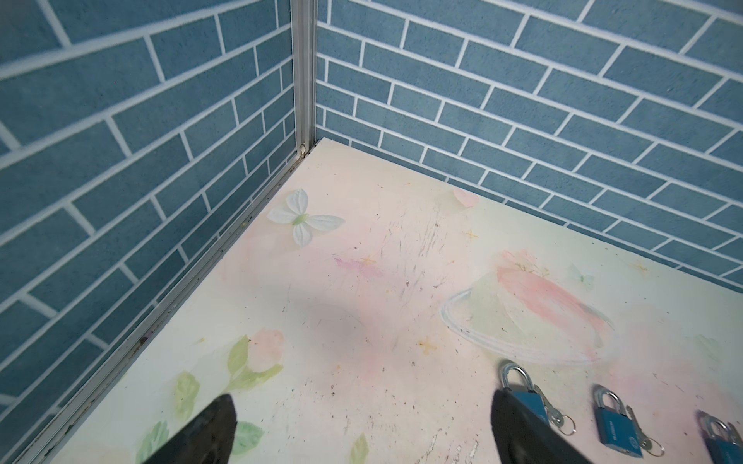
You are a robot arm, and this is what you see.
<question>Advance the TCP 60 millimetres along its approach direction: would it remain short of the blue padlock at column 617, row 434?</question>
<answer>yes</answer>
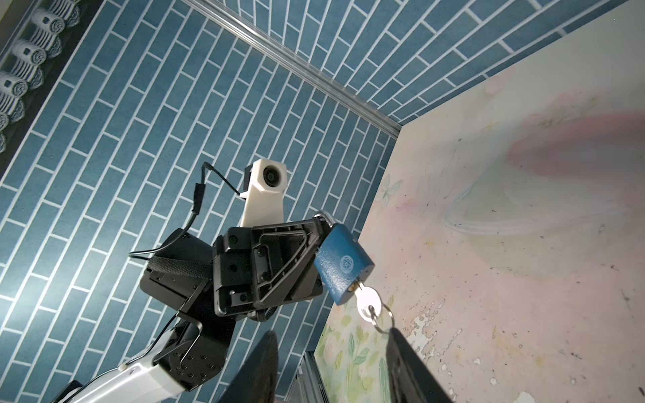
<question>Advance the TCP 81 millimetres along its approach direction: would it remain short of the blue padlock?</question>
<answer>no</answer>
